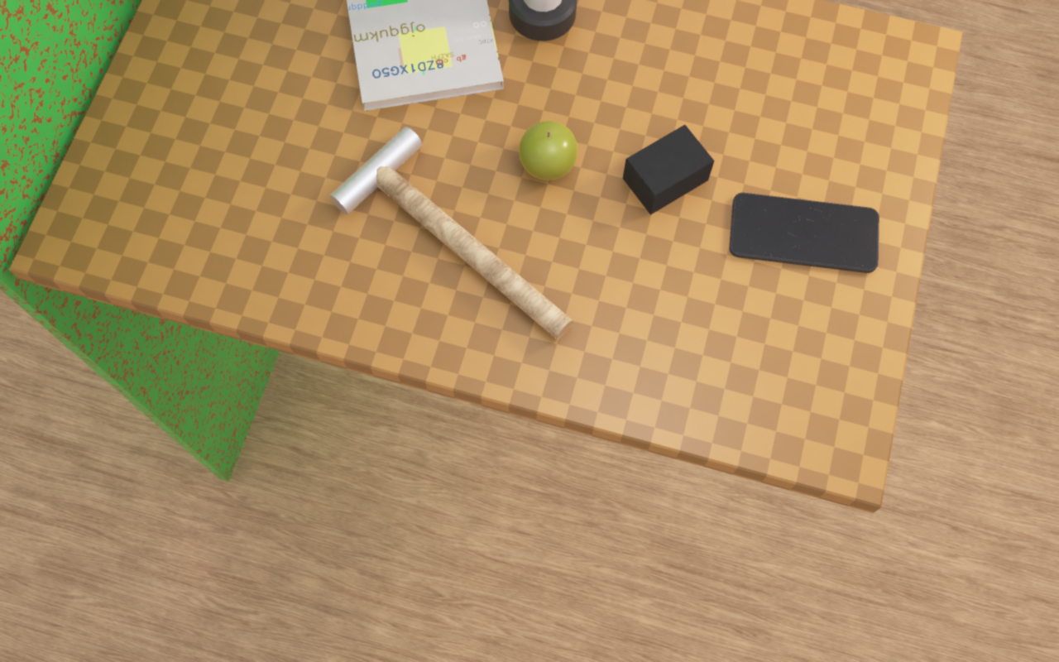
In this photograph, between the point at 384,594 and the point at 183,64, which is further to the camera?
the point at 384,594

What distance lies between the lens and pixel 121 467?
2.004 m

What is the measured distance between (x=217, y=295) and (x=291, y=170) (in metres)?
0.158

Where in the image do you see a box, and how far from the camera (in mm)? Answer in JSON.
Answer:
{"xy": [668, 169], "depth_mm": 1116}

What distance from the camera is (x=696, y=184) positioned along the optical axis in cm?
114.7

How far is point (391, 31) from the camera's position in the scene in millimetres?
1209

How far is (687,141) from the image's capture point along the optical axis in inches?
44.41

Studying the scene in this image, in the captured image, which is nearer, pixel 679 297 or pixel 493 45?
pixel 679 297

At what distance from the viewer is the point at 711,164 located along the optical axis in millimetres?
1123

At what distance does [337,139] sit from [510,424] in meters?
0.952

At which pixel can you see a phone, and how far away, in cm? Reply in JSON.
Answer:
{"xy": [804, 232], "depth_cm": 113.0}

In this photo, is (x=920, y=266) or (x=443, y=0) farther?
(x=443, y=0)

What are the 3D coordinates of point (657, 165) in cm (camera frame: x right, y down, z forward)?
(13.0, -16.9, 111.8)

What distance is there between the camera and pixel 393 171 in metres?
1.138

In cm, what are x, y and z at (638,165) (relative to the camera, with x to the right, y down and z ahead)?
(11.1, -16.8, 111.8)

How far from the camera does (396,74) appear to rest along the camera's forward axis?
1.189 meters

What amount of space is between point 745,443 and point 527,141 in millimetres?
374

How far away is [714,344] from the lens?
1095 millimetres

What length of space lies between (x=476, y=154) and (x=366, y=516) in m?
0.985
